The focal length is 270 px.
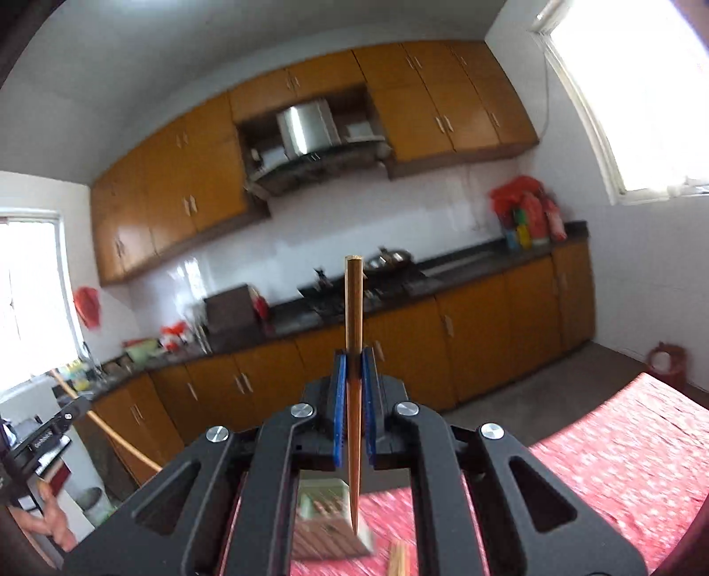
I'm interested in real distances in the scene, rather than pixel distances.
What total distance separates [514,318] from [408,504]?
1.304 m

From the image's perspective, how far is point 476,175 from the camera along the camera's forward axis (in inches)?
71.08

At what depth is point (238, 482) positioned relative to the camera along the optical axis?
2.36 inches

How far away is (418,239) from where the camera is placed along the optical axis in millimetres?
1866

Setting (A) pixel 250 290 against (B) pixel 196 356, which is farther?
(A) pixel 250 290

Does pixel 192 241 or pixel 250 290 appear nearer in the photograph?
pixel 192 241

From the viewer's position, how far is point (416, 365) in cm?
138.3

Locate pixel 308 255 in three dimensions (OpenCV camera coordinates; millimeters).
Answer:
(-321, -226, 1891)

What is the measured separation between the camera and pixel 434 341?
136.6 cm

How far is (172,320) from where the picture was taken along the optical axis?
197.4cm

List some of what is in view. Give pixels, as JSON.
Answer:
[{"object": "blurred box-like holder", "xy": [328, 527]}, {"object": "loose chopsticks", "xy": [398, 558]}]

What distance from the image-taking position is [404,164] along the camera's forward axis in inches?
59.89

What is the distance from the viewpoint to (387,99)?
4.622ft

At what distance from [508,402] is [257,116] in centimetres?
234.3

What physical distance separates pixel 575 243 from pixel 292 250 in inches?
75.56

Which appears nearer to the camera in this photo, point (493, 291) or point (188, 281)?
point (493, 291)

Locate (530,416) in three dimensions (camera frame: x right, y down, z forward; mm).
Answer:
(924, 673, 1099)

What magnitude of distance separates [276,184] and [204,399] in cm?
141.1
